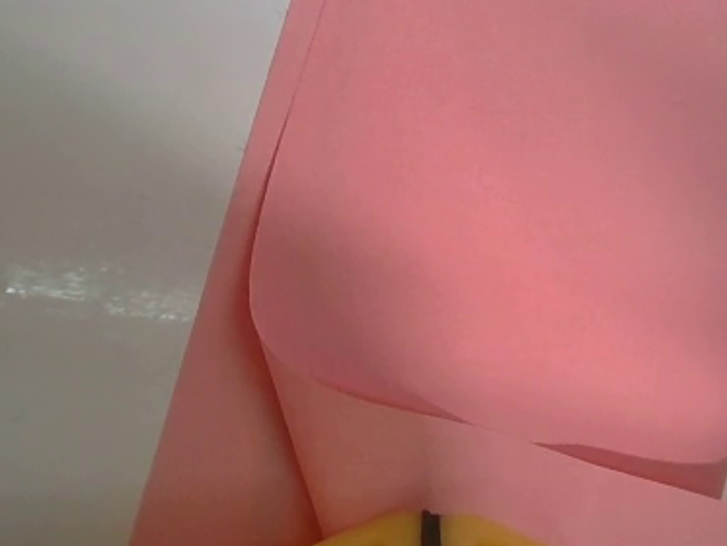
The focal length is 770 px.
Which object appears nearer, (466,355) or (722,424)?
(466,355)

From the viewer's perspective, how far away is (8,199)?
0.226 ft

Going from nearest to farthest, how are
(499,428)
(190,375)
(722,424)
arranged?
(190,375) → (499,428) → (722,424)

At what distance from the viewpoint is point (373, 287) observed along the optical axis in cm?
8.9

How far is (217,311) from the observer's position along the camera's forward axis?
0.08 meters

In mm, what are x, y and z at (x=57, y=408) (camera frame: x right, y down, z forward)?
(-28, 12, 72)

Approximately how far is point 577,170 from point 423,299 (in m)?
0.03

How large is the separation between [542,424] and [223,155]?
0.06 metres

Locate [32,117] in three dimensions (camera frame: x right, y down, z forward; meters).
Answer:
(-0.029, -0.014, 0.069)

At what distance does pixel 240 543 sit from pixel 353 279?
0.03m

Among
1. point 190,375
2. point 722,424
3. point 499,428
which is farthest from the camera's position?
point 722,424

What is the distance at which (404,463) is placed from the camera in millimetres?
92

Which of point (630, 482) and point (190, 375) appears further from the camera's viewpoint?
point (630, 482)

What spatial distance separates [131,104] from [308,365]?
1.28 inches

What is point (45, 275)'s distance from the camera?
7.1 cm

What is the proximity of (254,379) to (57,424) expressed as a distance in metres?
0.02

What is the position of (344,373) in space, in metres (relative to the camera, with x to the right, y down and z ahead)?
(-0.002, 0.011, 0.088)

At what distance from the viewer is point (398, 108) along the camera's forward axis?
90 mm

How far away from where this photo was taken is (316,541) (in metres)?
0.09

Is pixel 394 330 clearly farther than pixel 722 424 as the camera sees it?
No

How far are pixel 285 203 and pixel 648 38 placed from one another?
66mm

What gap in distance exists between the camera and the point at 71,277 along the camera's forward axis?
2.84 inches

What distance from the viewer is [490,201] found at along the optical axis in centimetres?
9.8
